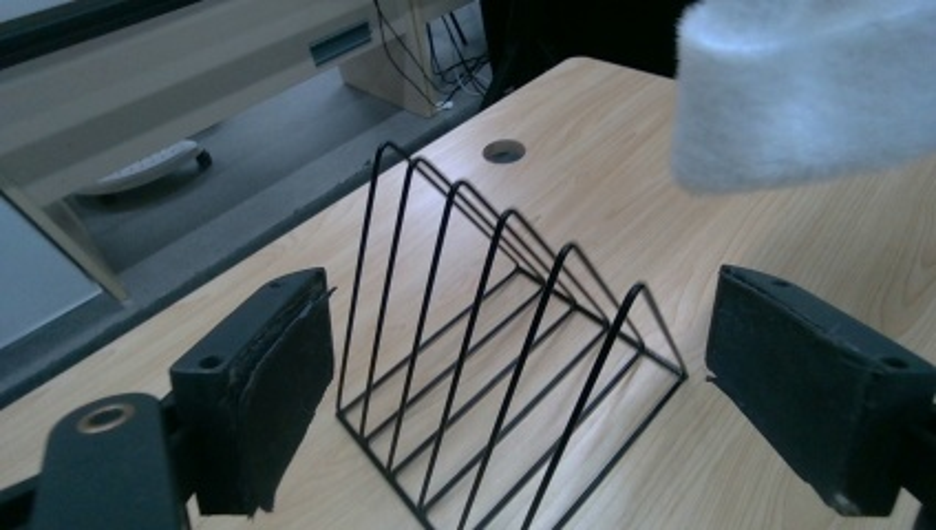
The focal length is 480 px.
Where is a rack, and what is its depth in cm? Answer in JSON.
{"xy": [466, 420], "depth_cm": 32.8}
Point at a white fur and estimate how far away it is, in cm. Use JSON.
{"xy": [806, 73], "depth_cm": 20.7}
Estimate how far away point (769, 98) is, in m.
0.21
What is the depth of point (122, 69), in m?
1.08
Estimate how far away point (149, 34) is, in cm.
108.6
